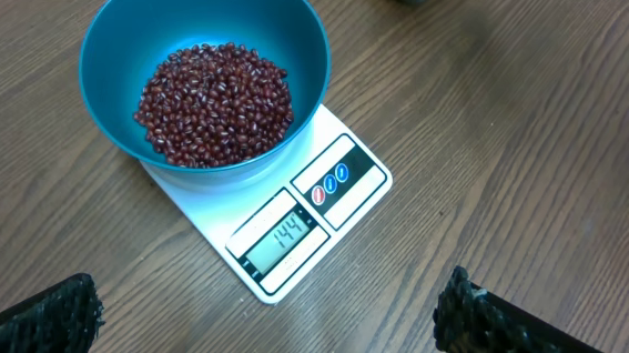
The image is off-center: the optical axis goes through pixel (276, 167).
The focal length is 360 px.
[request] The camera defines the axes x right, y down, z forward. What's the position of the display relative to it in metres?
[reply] (0.008, 0.054, 0.290)
